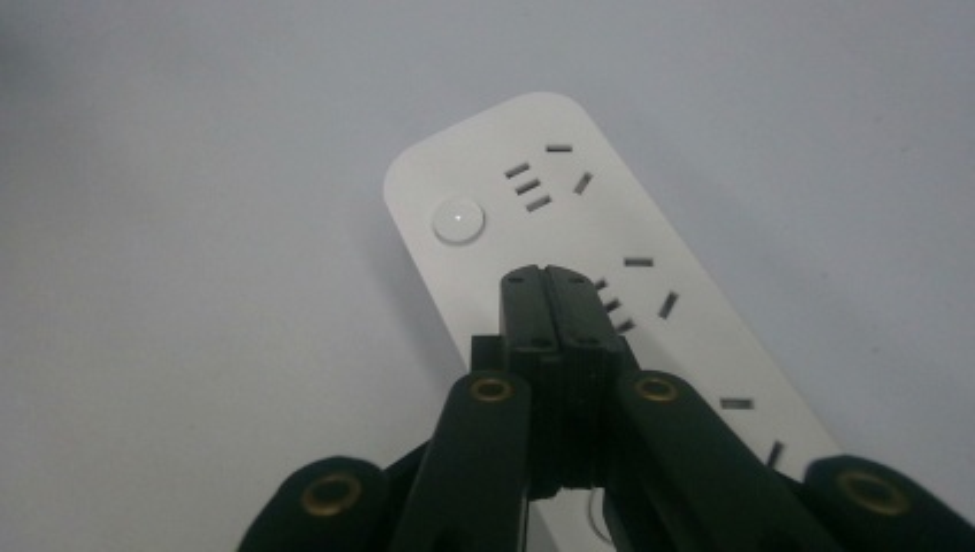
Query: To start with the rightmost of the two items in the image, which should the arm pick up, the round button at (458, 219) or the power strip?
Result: The power strip
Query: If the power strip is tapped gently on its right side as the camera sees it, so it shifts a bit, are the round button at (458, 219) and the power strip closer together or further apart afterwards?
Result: Closer together
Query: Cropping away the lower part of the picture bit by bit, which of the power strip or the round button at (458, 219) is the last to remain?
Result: The round button
